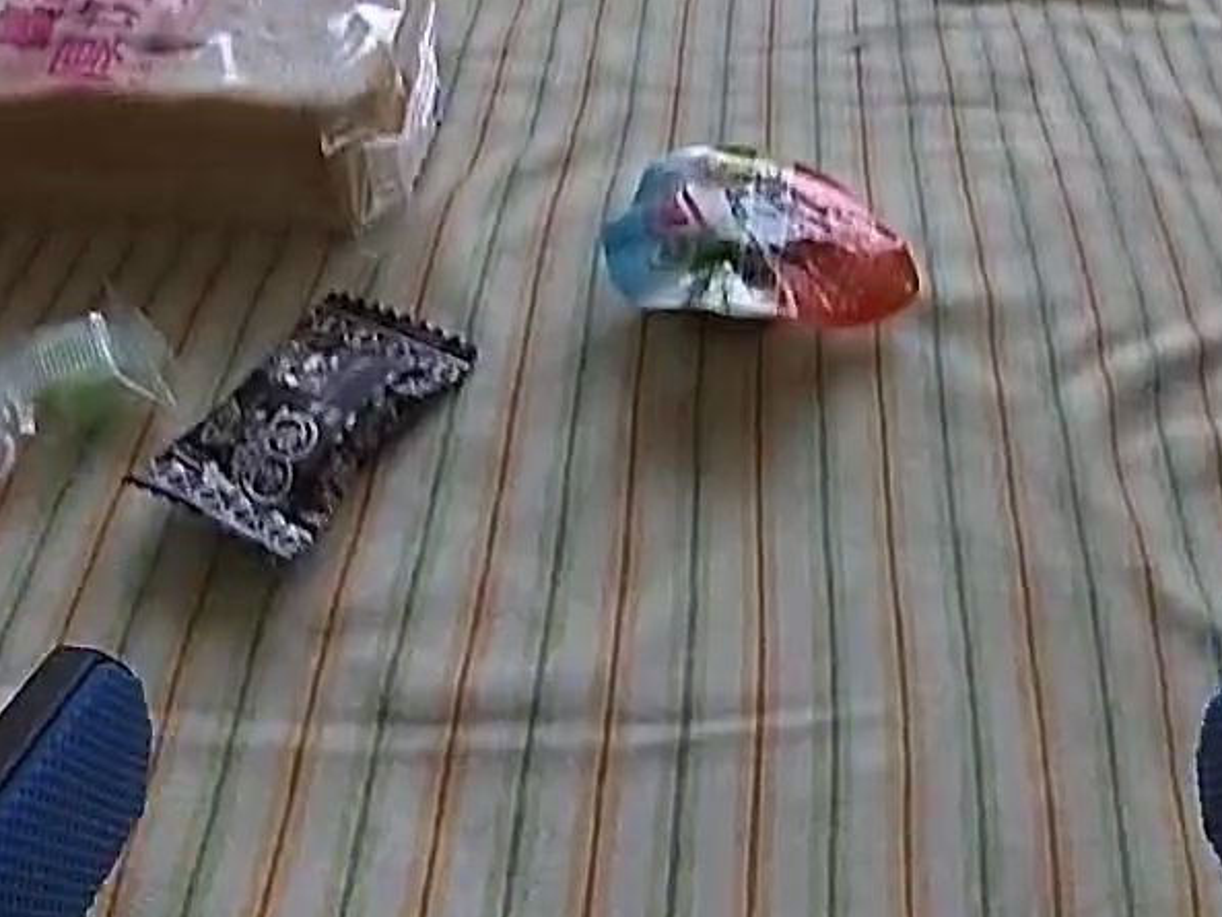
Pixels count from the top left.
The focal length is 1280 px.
### Which vertical edge of the frame is the closest one to the black sachet at pixel <306, 425>, right or left?
Left.

### Which of the colourful wrapped sweet or the black sachet at pixel <306, 425> would come nearer the other if slid leftward in the camera's view?
The colourful wrapped sweet.

### If the photo were flipped upside down, which of the colourful wrapped sweet or the black sachet at pixel <306, 425> would end up nearer the top edge?
The black sachet.

